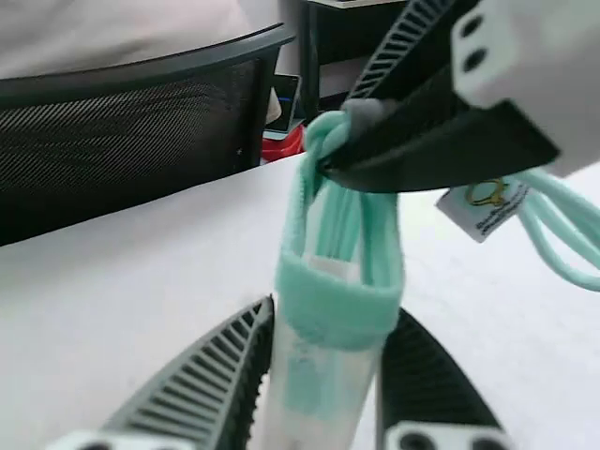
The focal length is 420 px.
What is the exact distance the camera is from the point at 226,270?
1.417ft

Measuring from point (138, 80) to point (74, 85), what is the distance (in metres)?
0.067

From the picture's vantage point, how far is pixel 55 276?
451 millimetres

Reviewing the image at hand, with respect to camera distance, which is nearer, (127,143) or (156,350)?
(156,350)

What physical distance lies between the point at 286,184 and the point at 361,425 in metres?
0.327

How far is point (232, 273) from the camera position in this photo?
1.403 ft

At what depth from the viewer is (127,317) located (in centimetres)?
39.6

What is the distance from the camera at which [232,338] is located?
113 mm

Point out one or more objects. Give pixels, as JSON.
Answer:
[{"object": "black mesh chair", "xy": [122, 104]}, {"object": "pouch", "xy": [337, 292]}, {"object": "white label", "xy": [483, 207]}]

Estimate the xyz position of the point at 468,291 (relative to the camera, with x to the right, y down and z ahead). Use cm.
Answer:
(15.1, 5.7, 38.3)

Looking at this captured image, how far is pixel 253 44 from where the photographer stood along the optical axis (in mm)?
550

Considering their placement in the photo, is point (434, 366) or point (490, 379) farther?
point (490, 379)

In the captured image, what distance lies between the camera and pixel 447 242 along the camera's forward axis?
1.432 ft

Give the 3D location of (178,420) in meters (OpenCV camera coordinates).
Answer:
(-0.025, 0.039, 0.086)

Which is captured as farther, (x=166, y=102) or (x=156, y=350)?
(x=166, y=102)

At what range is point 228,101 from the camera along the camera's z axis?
1.947ft

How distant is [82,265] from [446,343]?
0.377 meters

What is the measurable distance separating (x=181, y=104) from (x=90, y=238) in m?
0.205
